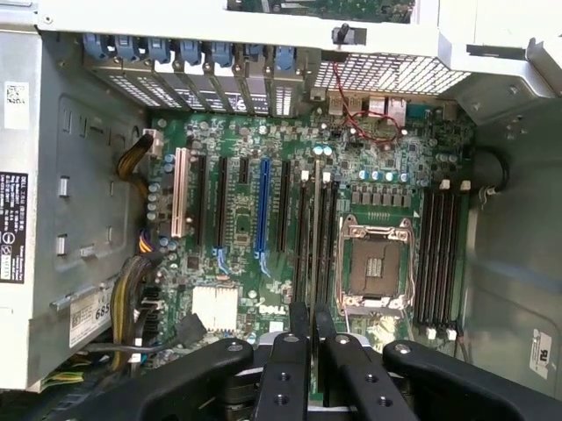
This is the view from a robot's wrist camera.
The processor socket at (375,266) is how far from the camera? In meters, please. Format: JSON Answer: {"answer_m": 0.35}
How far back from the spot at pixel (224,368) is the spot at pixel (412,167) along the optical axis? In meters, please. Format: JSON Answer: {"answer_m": 0.25}
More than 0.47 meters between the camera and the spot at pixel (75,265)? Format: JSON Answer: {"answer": false}
